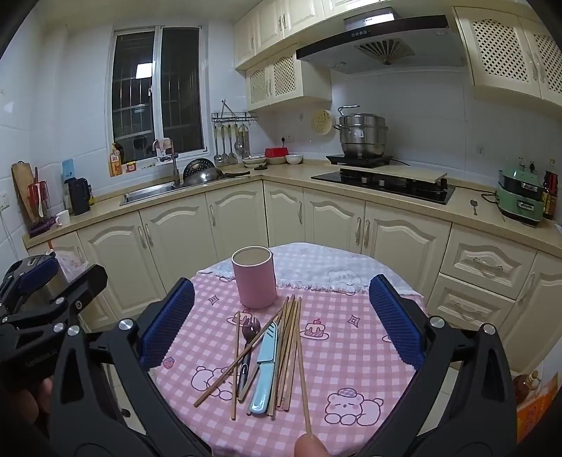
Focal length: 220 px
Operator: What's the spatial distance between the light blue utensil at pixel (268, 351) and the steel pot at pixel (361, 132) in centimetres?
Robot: 109.8 cm.
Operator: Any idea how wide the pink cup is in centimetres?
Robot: 7.7 cm.
